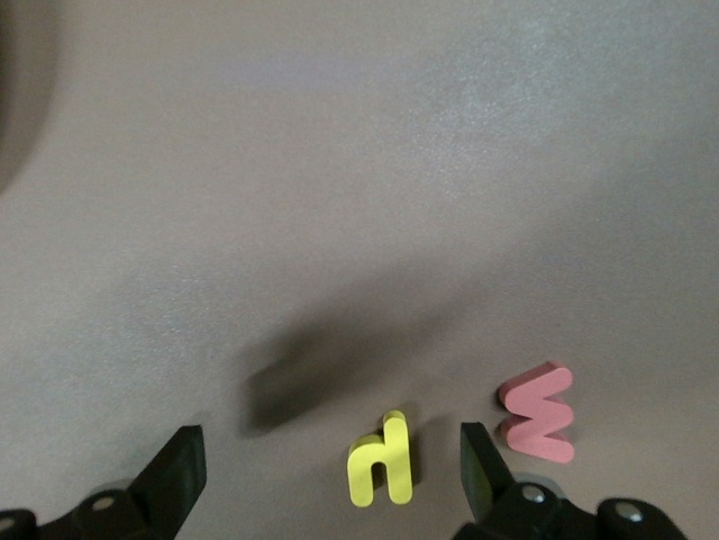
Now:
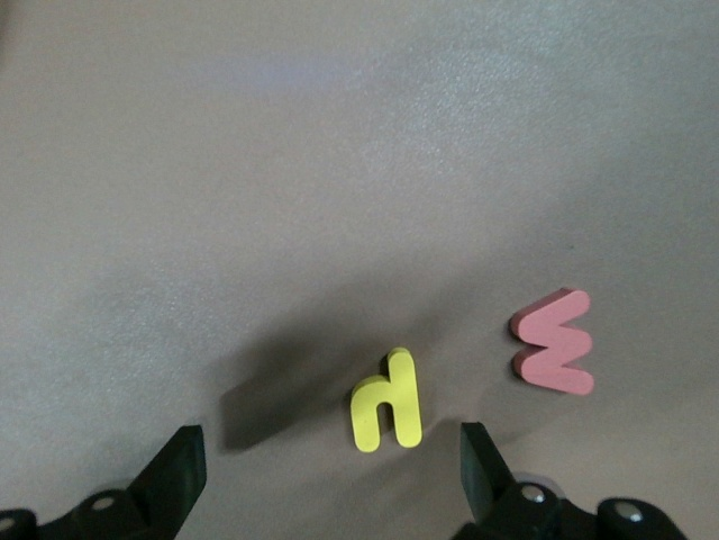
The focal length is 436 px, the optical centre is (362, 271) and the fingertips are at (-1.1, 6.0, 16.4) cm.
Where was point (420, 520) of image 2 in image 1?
out of view
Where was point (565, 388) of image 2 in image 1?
[547, 456]
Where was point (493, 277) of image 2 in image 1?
[484, 349]
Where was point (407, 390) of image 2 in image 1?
[399, 452]
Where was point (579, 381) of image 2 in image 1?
[560, 450]
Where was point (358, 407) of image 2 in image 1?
[354, 466]
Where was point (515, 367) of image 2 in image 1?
[500, 434]
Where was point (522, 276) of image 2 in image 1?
[512, 347]
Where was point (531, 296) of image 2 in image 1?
[519, 367]
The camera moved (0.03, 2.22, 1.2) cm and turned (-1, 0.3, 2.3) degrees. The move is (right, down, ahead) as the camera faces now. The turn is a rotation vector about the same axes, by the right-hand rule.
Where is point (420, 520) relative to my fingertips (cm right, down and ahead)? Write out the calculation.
Match in image 1: out of view, so can't triangulate
Depth by eye ≈ 16.0 cm
Right of the camera = (x − centre x) × depth / focal length = (420 − 362) × 16.0 / 436 = 2.1 cm
Down from the camera = (y − centre y) × depth / focal length = (520 − 271) × 16.0 / 436 = 9.1 cm
From the fingertips = (right, down, depth) − fingertips = (2.1, 9.1, 16.0) − (-1.1, 6.0, 16.4) = (3.2, 3.1, -0.4) cm
Would the fingertips close on that exact spot? no
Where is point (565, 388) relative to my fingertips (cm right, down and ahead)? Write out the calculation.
Match in image 1: (547, 456)
Lens distortion: small
Corrected for the turn = (547, 456) rotated by (1, -0.3, -2.3) degrees = (550, 439)
Disparity in y = 439 − 388 = 51 px
Pixels from centre = 439 − 271 = 168 px
Depth = (focal length × move down − pixels from centre × move ahead) / disparity = (436 × 2.22 − 168 × 1.2) / 51 = (967.92 − 201.6) / 51 = 766.32 / 51 = 15.0 cm
Right of the camera = (x − centre x) × depth / focal length = (565 − 362) × 15.0 / 436 = 7.0 cm
Down from the camera = (y − centre y) × depth / focal length = (388 − 271) × 15.0 / 436 = 4.0 cm
From the fingertips = (right, down, depth) − fingertips = (7.0, 4.0, 15.0) − (-1.1, 6.0, 16.4) = (8.1, -2.0, -1.4) cm
Would the fingertips close on that exact spot? no
